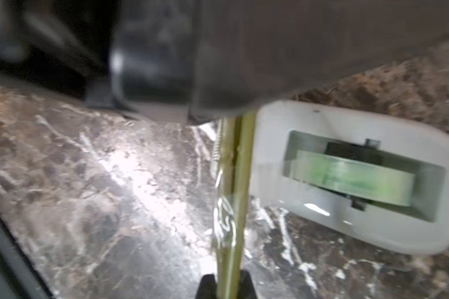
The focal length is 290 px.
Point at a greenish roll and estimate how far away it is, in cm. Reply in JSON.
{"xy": [371, 182], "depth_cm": 12.2}
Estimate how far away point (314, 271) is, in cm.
17.2
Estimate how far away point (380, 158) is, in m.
0.13
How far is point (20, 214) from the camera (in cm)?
20.8
